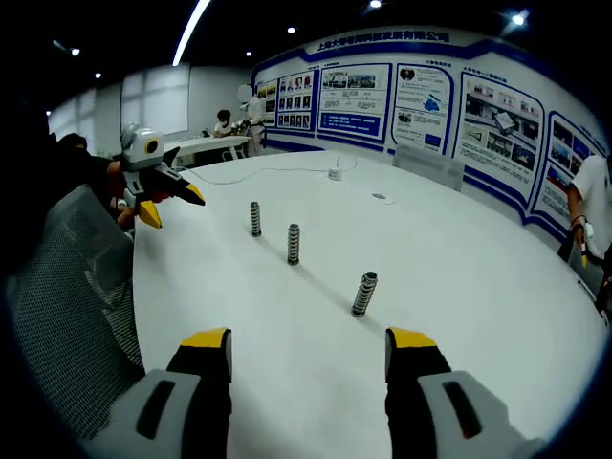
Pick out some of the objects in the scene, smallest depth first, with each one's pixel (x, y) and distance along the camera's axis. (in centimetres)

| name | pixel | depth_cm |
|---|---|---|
| metal spring | [369, 280] | 17.9 |
| metal spring | [294, 230] | 25.0 |
| metal spring | [256, 230] | 32.6 |
| gray mesh chair | [447, 171] | 88.1 |
| blue white poster board | [424, 94] | 146.8 |
| blue white poster board | [354, 101] | 215.1 |
| blue white poster board | [295, 103] | 294.6 |
| blue white poster board | [267, 91] | 339.5 |

